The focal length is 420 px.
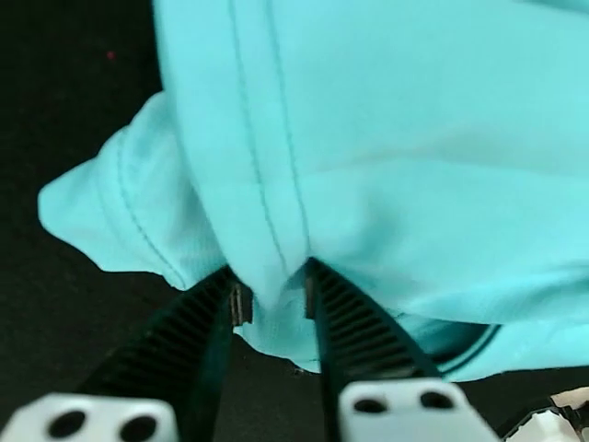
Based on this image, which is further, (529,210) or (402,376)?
(529,210)

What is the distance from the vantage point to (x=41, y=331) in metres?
0.182

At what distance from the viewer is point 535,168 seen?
118 mm

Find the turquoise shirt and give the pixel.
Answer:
(368,166)

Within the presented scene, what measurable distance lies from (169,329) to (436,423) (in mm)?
59

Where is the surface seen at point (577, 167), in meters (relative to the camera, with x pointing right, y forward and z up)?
(0.082, 0.117, 0.014)

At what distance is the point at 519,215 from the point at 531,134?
0.024 m

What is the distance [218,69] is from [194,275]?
0.205 ft

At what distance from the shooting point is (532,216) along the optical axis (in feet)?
0.406

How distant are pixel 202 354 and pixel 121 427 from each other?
0.080 ft

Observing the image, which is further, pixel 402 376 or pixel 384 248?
pixel 384 248

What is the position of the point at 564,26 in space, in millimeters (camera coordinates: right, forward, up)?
(70, 104, 47)

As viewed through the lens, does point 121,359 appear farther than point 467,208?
No

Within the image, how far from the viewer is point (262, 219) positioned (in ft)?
0.379

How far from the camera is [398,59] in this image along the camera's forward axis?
4.08 inches

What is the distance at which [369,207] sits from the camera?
0.120m

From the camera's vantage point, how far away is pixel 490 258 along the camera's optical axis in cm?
13.1

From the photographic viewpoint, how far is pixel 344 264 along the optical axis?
0.131m
